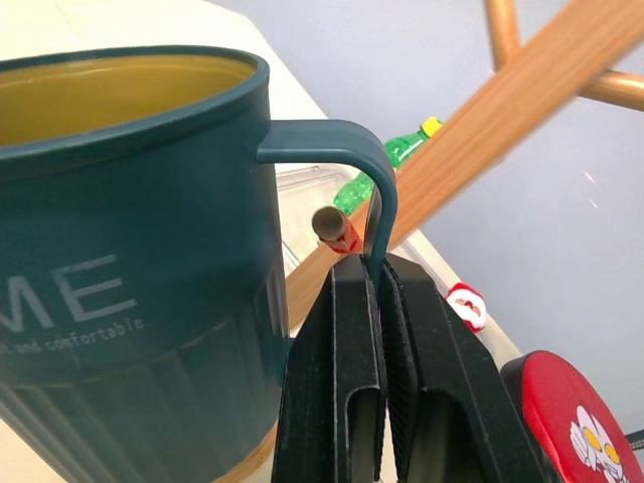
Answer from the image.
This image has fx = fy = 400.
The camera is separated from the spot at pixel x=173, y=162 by 6 cm.
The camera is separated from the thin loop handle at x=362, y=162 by 8 cm.
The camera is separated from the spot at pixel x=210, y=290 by 8 cm.
